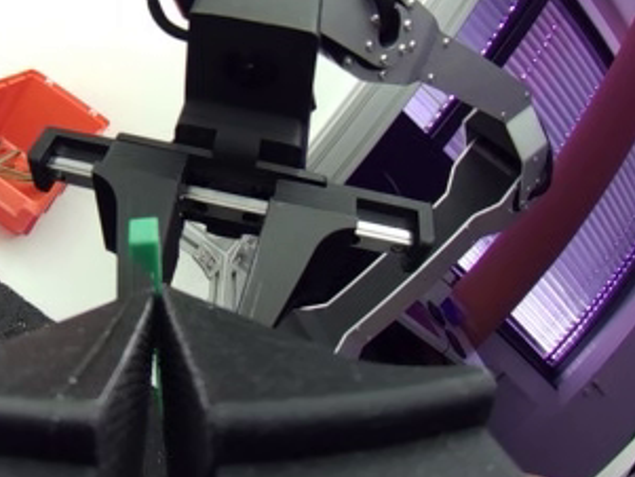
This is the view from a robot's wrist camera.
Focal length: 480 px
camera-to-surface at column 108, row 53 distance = 67 centimeters.
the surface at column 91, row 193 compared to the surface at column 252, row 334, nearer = The surface at column 252, row 334.
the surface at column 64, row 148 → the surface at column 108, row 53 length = 60 centimeters.
